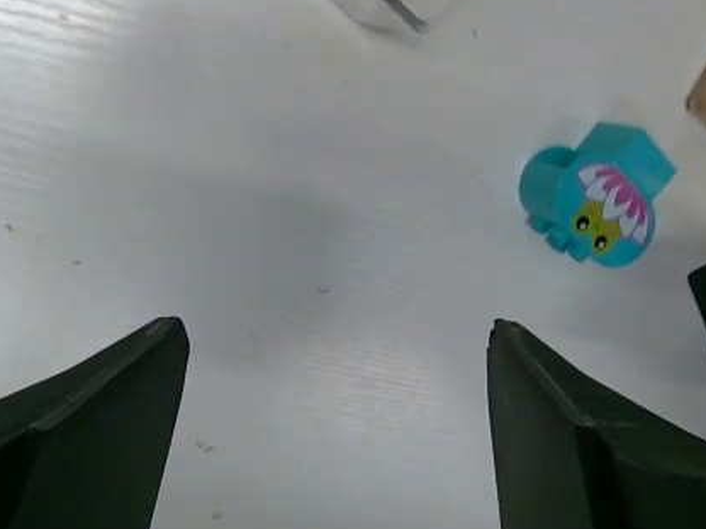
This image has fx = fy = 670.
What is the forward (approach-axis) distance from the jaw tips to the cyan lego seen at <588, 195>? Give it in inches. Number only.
5.2
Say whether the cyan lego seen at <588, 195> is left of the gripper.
no
